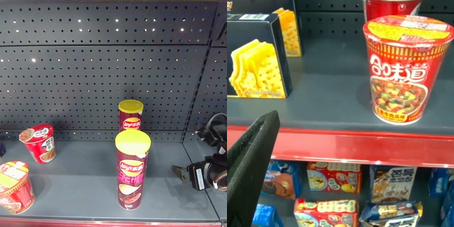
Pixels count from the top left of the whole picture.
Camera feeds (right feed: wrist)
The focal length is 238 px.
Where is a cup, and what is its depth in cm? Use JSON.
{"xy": [409, 68], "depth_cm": 23.4}
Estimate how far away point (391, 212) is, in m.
0.470
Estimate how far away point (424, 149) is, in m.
0.286
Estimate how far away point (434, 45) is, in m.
0.217
